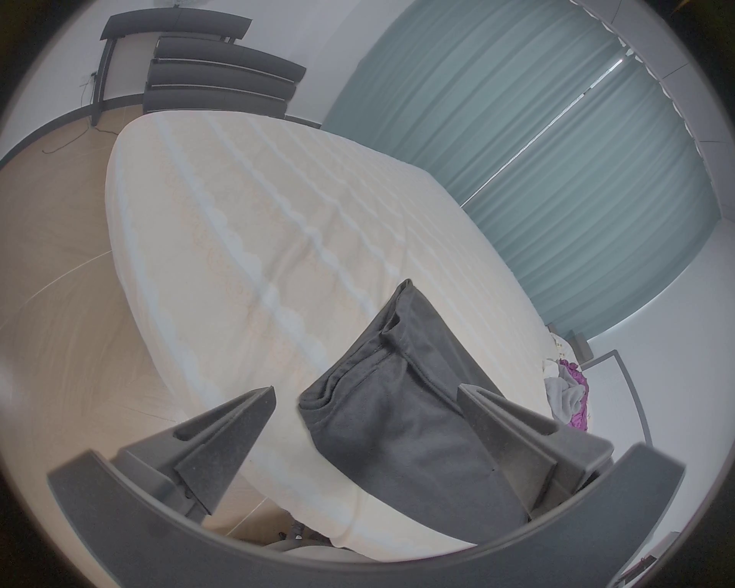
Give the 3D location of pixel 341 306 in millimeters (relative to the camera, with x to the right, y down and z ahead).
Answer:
(-24, 11, 180)

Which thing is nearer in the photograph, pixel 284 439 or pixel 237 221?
pixel 284 439

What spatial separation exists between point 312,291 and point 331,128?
2.31 metres

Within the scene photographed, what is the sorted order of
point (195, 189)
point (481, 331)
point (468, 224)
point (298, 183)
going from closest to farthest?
point (195, 189) → point (298, 183) → point (481, 331) → point (468, 224)

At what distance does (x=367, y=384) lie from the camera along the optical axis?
14.0cm

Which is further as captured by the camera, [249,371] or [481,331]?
[481,331]

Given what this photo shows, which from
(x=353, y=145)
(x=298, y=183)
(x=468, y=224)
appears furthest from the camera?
(x=468, y=224)

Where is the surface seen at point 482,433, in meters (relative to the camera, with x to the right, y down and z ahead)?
(0.049, 0.059, 0.066)

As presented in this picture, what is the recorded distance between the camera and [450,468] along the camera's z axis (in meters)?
0.14

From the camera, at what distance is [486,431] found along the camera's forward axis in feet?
0.21

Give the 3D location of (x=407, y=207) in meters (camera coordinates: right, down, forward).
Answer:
(0.095, -0.205, 0.440)

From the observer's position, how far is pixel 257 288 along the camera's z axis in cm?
13.9

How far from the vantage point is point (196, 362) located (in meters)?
0.10

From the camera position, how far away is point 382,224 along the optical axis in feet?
1.01

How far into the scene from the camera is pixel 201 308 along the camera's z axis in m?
0.11

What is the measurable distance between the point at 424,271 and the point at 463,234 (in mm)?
482

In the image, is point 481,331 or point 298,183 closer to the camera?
point 298,183

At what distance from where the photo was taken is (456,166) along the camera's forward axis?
1319mm

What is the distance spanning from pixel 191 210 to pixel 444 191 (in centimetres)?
130.4

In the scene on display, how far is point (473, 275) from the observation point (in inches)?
18.93

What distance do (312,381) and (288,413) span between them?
0.090 feet

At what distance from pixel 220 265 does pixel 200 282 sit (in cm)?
2.1

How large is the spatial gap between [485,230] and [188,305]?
1.76 metres
